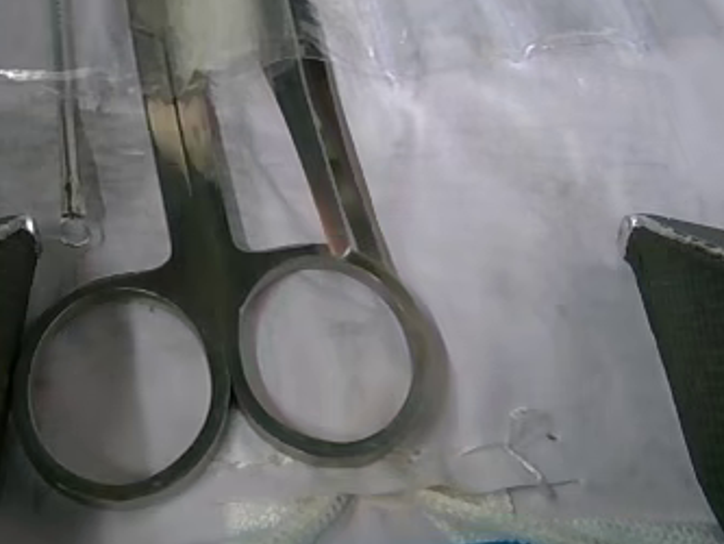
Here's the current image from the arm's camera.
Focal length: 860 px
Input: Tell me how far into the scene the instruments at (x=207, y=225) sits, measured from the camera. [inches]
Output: About 4.0 in.
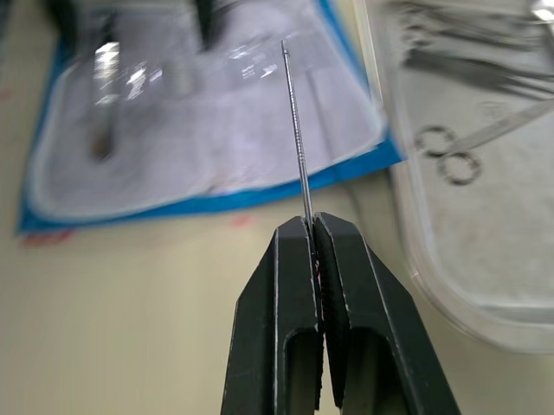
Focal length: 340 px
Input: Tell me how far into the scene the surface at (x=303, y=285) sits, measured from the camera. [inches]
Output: About 2.5 in.
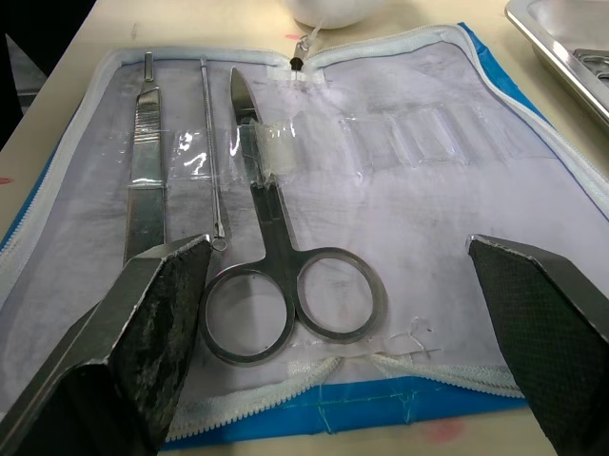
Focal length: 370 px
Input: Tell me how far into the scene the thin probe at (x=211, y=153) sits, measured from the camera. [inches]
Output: About 4.9 in.
